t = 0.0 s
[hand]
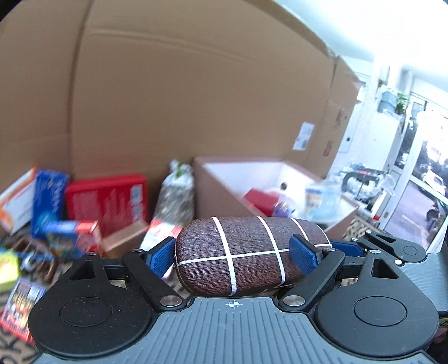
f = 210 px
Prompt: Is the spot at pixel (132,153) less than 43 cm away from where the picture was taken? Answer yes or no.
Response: Yes

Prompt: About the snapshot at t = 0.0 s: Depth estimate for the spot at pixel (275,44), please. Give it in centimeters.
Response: 36.1 cm

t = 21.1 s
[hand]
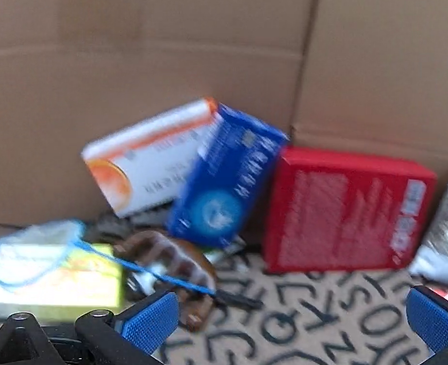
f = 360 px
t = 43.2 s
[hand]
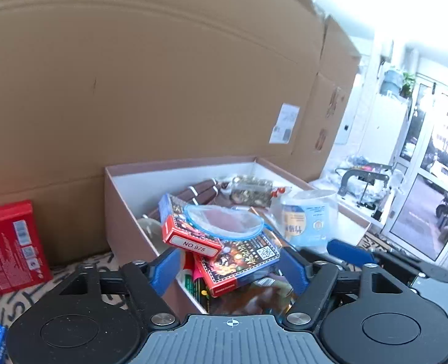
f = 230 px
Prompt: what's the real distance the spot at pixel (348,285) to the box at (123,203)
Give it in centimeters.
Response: 20.3 cm

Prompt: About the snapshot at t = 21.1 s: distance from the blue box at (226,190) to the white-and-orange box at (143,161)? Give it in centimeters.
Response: 6.9 cm

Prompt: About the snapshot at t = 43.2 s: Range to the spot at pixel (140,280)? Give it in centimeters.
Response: 8.2 cm

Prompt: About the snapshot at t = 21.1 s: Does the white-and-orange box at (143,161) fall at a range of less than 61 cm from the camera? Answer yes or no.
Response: Yes

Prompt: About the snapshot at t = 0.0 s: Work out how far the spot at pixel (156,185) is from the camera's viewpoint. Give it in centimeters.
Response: 37.1 cm

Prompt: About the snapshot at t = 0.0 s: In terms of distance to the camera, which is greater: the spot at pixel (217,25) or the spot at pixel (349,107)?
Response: The spot at pixel (349,107)

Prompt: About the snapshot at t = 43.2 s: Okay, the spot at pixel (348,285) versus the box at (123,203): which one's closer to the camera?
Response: The spot at pixel (348,285)

